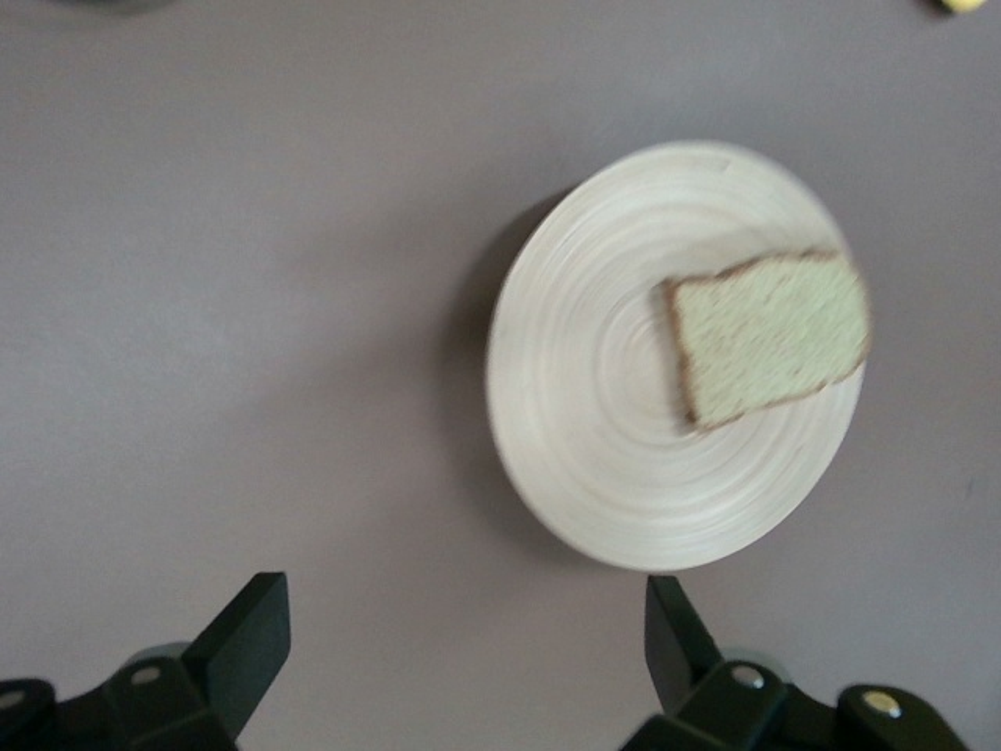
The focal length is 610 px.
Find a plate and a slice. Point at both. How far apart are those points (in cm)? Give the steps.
Plate: at (648, 493), depth ≈ 46.0 cm
Slice: at (770, 329), depth ≈ 44.5 cm
Difference in the image plane ≈ 15.1 cm
Depth difference = 46.0 - 44.5 = 1.5 cm
Total distance = √(difference in the image plane² + depth difference²) = √(15.1² + 1.5²) = 15.2 cm
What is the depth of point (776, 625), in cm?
54.7
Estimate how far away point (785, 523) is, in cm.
53.5
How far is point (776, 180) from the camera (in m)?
0.434
